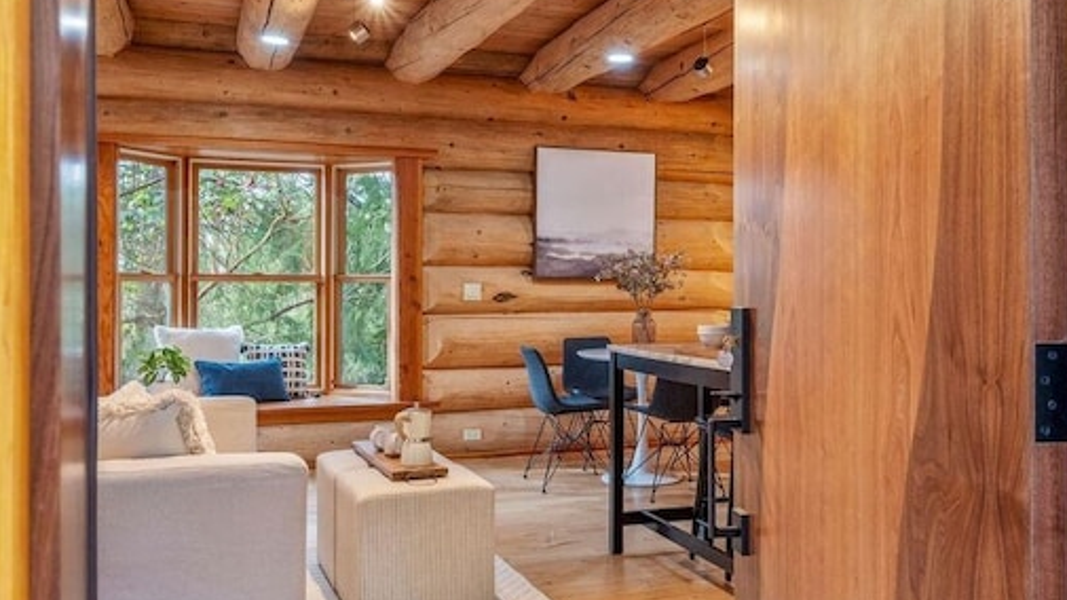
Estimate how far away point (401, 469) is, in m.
3.428
